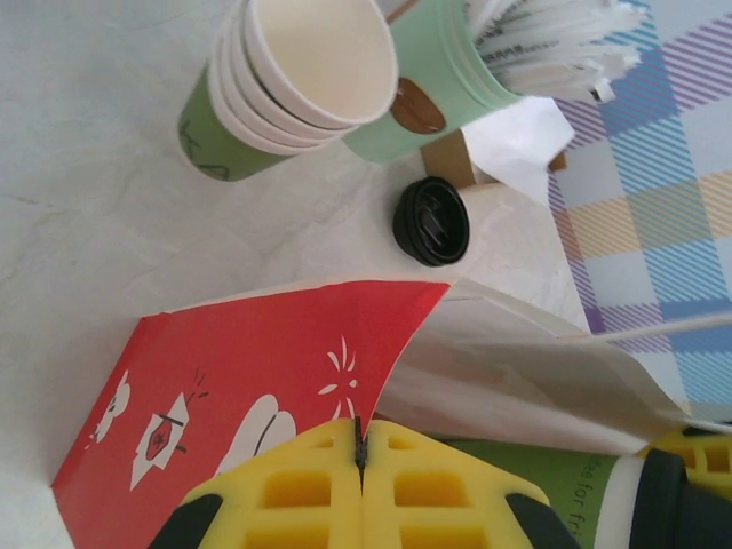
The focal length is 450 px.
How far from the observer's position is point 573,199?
706mm

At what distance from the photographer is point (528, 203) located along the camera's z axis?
2.045 feet

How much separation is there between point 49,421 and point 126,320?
70 millimetres

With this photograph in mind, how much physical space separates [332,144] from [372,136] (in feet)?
0.126

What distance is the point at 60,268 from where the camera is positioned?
27.1cm

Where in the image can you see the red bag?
(230, 379)

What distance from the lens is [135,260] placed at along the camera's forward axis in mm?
299

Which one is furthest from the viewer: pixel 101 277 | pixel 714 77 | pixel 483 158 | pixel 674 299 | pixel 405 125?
pixel 674 299

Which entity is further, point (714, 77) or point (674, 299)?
point (674, 299)

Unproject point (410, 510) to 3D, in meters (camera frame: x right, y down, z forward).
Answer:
(0.007, 0.032, 0.061)

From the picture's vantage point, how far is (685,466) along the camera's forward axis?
15.9 cm

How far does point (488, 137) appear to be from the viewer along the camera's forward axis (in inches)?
20.00

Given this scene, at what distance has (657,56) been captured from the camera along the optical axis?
1.854ft

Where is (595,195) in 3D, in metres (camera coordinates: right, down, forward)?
(0.361, -0.124, 0.682)

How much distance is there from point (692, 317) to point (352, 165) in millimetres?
574

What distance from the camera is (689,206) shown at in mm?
606

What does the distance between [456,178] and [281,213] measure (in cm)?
19.7

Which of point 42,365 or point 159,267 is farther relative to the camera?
point 159,267
